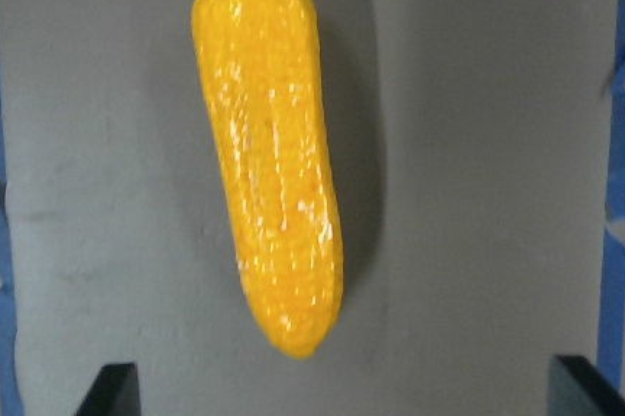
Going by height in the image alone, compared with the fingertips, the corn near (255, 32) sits higher.
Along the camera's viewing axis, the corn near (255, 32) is 20.9cm out.
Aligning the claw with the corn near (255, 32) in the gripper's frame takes 2.3cm left and 8.5cm up.
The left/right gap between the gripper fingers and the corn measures 2.3cm left.
